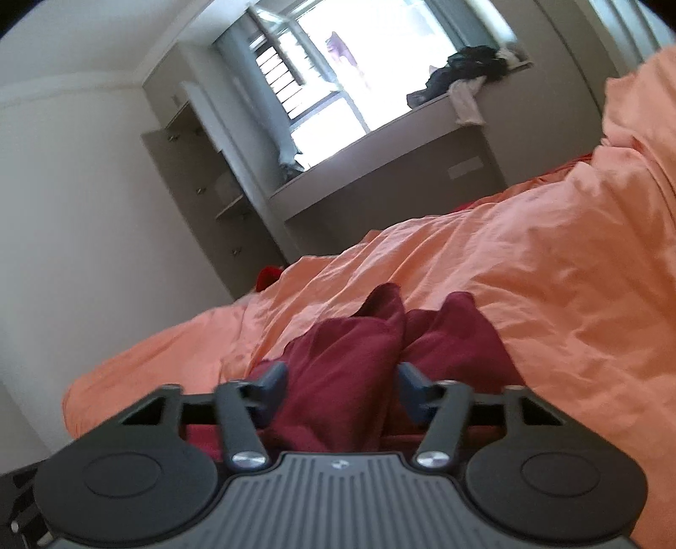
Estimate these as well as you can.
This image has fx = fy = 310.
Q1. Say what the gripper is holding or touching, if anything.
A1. dark red cloth

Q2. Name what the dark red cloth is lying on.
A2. the orange bedding

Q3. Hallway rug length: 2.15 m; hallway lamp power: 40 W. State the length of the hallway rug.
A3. 2.15 m

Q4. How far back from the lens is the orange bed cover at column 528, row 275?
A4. 24.9 centimeters

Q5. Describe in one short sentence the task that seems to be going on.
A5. The gripper seems to be picking up or arranging a dark red cloth on a bed.

